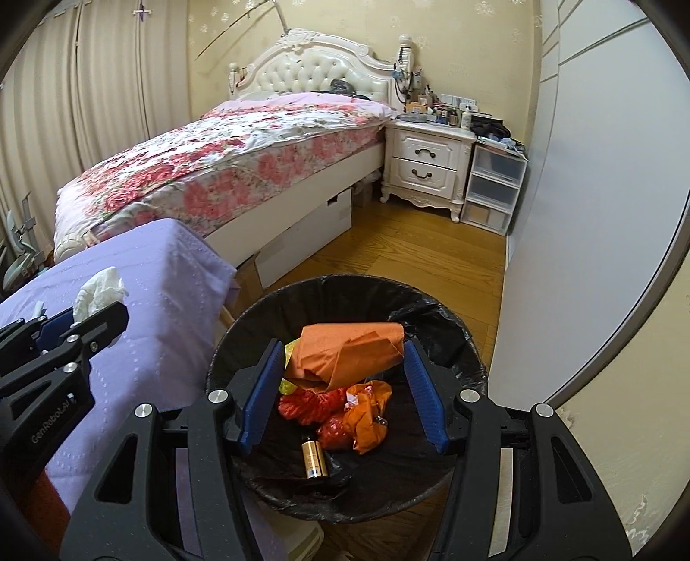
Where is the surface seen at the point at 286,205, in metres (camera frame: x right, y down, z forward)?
(-0.226, -0.276, 0.964)

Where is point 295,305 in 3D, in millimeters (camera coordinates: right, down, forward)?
(-62, 33, 322)

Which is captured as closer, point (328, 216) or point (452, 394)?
point (452, 394)

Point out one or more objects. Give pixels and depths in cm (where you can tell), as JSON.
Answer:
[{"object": "white wardrobe wall", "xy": [604, 215]}, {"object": "small brown bottle", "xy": [313, 459], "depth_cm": 25.3}, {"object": "folded orange paper", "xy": [349, 352], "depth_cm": 10.8}]

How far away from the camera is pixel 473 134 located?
1238mm

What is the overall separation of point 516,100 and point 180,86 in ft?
10.554

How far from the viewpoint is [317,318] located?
13.35 inches

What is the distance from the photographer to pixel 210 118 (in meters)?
1.654

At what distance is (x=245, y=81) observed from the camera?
1.971m

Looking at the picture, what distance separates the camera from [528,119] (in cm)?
120.6

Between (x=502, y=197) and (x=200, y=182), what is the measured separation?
1.523 m

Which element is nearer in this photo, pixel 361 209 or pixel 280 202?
pixel 280 202

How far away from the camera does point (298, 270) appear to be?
3.959 feet

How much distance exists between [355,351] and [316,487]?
181 millimetres

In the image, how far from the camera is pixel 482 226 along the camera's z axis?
1492 millimetres

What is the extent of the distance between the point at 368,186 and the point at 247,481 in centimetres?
161.4

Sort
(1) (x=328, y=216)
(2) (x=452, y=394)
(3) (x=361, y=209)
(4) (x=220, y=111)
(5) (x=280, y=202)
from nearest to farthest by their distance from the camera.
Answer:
(2) (x=452, y=394) < (5) (x=280, y=202) < (1) (x=328, y=216) < (3) (x=361, y=209) < (4) (x=220, y=111)

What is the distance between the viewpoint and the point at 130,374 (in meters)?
0.137
